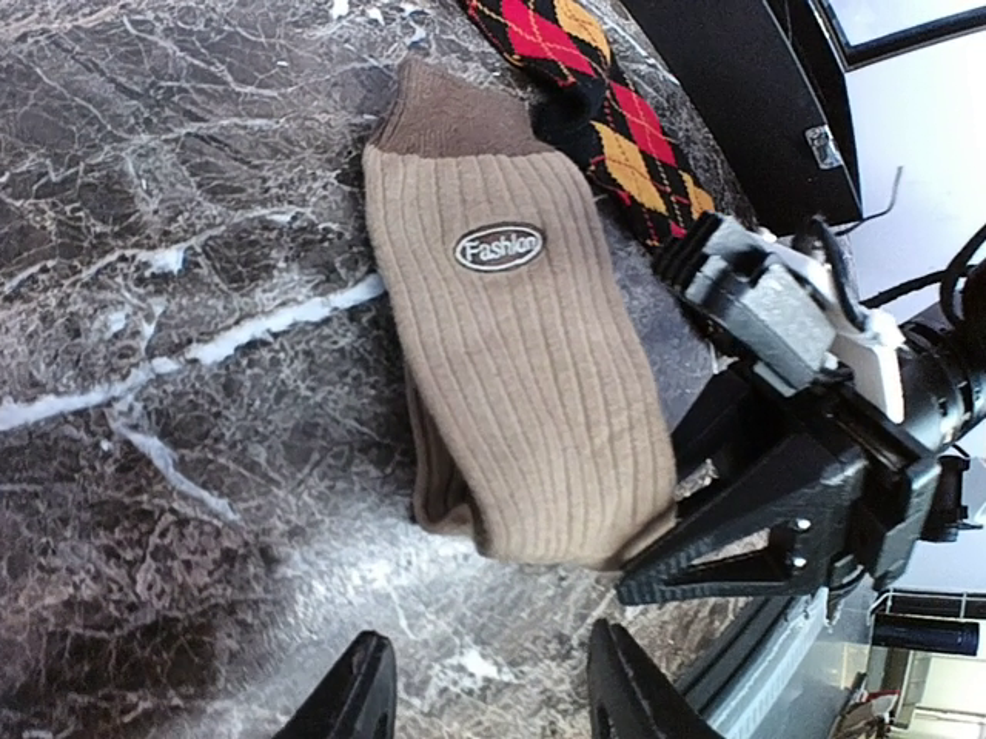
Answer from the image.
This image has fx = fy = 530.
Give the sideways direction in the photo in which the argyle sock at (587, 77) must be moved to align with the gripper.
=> Left
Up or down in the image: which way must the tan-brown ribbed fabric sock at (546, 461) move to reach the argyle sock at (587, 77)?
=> Up
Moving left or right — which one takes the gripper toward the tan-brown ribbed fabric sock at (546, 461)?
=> Right
